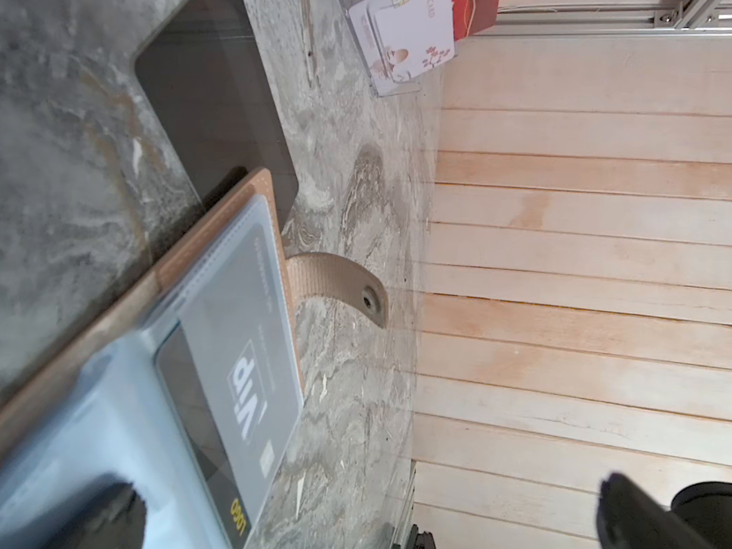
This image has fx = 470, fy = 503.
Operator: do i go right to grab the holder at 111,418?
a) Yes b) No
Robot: b)
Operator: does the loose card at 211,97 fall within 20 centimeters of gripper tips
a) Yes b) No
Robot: a)
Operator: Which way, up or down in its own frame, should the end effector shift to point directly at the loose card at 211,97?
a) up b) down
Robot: a)
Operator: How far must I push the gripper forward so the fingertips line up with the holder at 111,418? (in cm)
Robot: 0.7 centimeters
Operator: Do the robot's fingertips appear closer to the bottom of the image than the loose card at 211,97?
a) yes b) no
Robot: a)
